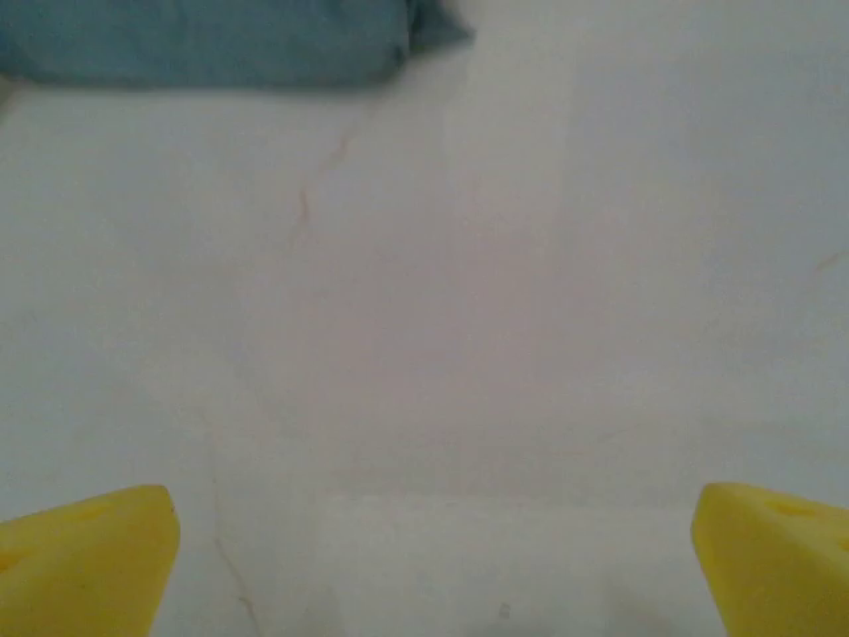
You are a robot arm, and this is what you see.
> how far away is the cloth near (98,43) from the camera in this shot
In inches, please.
10.1 inches
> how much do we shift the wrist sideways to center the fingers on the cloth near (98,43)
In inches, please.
6.5 inches left
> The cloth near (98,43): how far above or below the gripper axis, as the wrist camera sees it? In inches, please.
3.3 inches up
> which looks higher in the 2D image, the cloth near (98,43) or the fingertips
the cloth near (98,43)
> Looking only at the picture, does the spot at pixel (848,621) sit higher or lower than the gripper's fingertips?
lower
